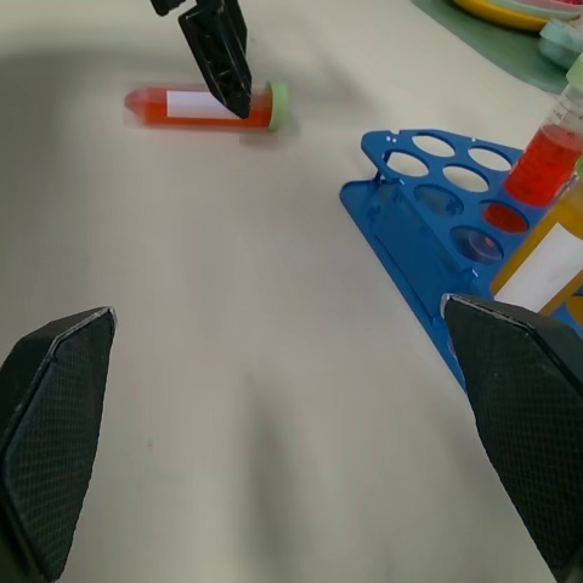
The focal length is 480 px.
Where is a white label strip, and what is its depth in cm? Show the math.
Location: (561, 255)
Opposite edges: (528, 256), (562, 286)
Size in the image = √((562 - 528)² + (286 - 256)²) = 45 px
Actual size ≈ 1.7 cm
Depth = focal length × actual size / size in the image = 480 × 1.7 / 45 = 18.1 cm
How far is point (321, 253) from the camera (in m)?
0.28
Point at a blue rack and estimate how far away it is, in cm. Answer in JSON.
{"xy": [424, 225], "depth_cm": 24.2}
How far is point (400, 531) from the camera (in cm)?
17.8
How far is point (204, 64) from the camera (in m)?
0.30
